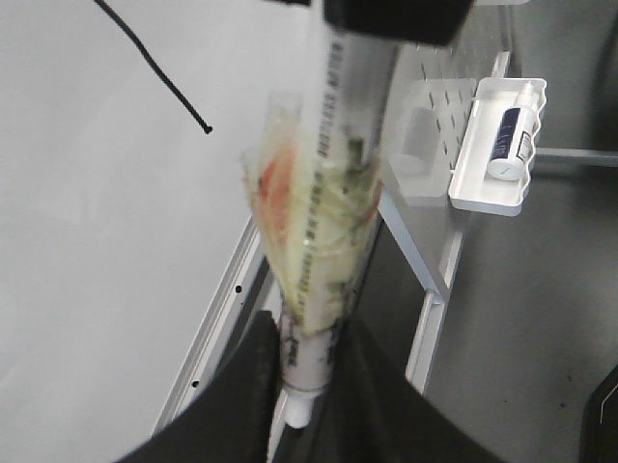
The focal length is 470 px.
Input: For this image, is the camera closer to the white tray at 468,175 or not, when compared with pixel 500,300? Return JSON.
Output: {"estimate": true}
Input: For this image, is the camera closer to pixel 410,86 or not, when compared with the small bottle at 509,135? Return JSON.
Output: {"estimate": true}
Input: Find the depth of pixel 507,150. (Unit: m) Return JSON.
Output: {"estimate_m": 0.582}
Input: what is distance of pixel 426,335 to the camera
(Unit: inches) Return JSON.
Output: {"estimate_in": 22.8}
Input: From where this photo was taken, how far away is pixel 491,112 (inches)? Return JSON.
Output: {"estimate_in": 25.6}
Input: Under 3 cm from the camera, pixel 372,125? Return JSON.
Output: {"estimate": false}
